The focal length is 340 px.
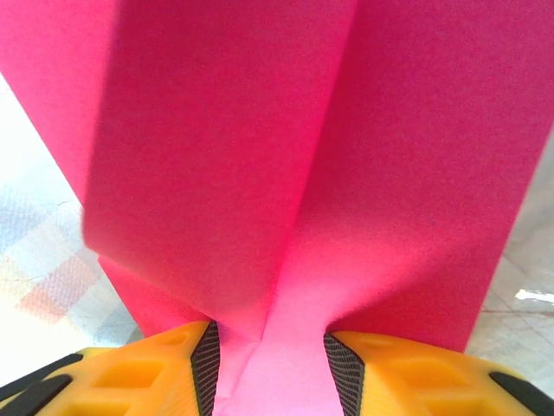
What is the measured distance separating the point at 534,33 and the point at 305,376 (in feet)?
0.318

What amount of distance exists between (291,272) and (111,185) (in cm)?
4.5

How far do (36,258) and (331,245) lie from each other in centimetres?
11.9

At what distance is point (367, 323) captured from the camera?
7.6 cm

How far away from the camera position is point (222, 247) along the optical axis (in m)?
0.076

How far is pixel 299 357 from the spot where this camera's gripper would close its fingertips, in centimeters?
1.0

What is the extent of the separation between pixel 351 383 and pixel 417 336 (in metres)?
0.019

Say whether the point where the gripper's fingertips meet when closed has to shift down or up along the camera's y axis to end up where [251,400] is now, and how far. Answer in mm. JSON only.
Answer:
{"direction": "down", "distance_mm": 37}

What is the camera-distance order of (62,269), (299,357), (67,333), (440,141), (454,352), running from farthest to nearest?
(67,333) > (62,269) > (299,357) > (454,352) > (440,141)

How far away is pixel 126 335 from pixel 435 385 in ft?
0.418

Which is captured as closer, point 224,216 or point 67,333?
point 224,216

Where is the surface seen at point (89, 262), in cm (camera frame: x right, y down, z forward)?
(-6.2, 1.8, 11.3)

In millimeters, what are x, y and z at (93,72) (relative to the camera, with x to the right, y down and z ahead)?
(-32, -24, 60)

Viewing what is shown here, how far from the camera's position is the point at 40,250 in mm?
122

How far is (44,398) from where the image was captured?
0.056m

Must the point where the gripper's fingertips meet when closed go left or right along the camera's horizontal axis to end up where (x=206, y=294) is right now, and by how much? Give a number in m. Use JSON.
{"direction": "left", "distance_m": 0.019}

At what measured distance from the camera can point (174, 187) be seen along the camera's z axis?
70 mm

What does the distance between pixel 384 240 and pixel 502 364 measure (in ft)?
0.136

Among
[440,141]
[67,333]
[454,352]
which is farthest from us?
[67,333]

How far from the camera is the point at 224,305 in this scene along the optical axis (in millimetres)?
89

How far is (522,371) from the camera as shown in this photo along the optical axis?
0.071 meters

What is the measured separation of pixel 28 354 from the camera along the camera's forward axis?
248 millimetres

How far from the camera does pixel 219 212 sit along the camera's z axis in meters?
0.071

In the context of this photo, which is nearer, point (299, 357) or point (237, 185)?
point (237, 185)

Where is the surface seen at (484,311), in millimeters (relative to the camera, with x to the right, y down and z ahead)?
(41, 20, 65)

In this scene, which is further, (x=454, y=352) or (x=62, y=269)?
(x=62, y=269)

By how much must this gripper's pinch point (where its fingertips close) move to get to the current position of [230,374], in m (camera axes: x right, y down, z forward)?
(-0.016, 0.020, 0.021)
